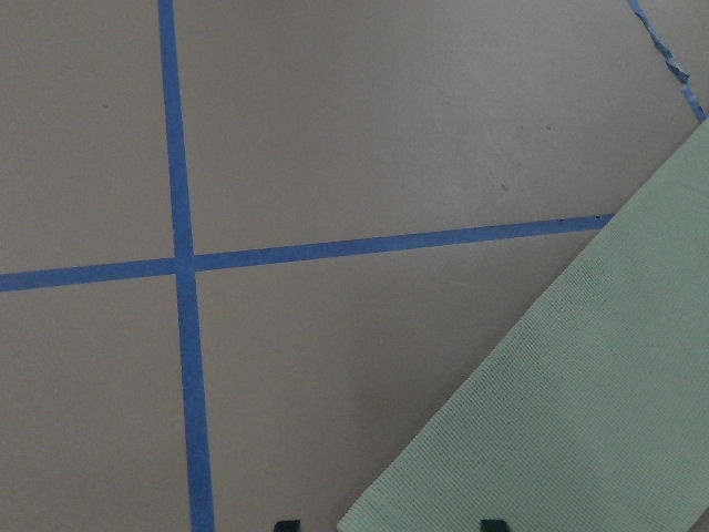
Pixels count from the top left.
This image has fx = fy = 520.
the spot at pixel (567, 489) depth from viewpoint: 26 cm
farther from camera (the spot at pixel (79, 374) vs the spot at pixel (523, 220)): the spot at pixel (523, 220)
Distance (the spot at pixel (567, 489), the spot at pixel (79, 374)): 25 cm
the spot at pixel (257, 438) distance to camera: 25 cm
